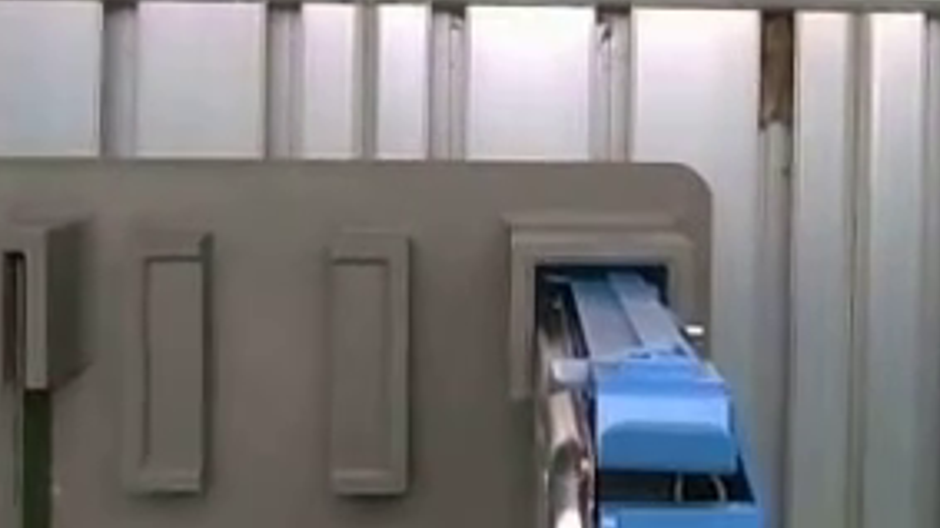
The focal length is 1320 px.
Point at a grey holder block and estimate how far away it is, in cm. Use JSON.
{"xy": [370, 264], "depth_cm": 30.1}
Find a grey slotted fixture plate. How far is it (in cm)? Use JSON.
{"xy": [194, 383], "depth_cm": 30.0}
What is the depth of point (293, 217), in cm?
30.6
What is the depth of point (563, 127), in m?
0.317
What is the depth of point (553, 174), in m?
0.310
